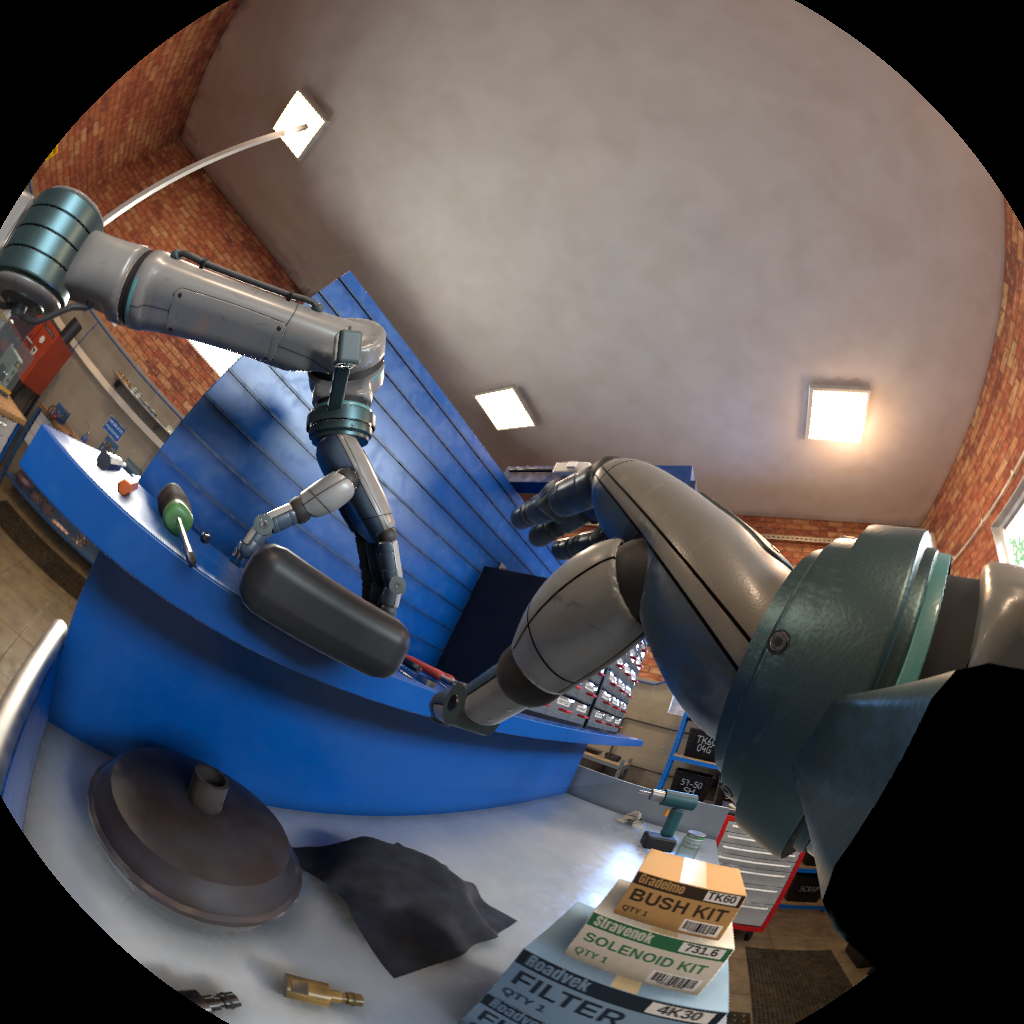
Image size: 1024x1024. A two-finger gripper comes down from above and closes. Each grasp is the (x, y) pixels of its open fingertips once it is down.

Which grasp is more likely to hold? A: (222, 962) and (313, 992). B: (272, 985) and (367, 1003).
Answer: B

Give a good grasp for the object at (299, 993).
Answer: [[275, 984], [366, 1007]]

